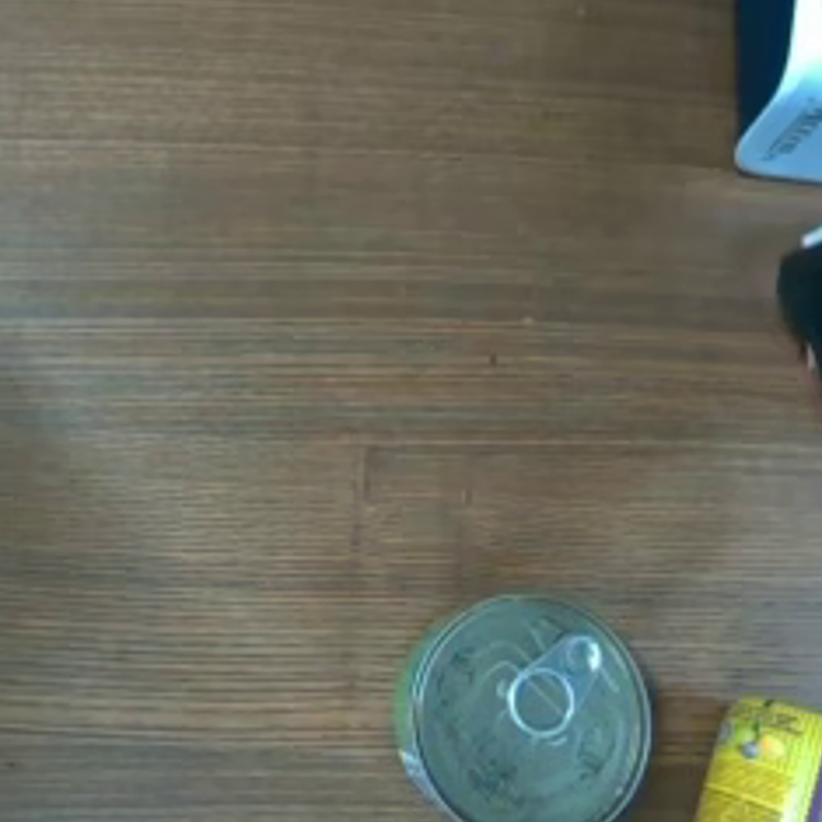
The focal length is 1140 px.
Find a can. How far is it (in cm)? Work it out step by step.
Position in the image: (522, 701)
Opposite edges: (397, 722), (648, 722)
Size in pixels = 648 - 397 = 251 px
Actual size ≈ 7.8 cm
Distance from the camera = focal length * actual size / size in pixels = 1140 * 7.8 / 251 = 35.4 cm
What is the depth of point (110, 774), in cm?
36.0
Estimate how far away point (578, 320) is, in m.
0.416
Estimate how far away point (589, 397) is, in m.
0.409
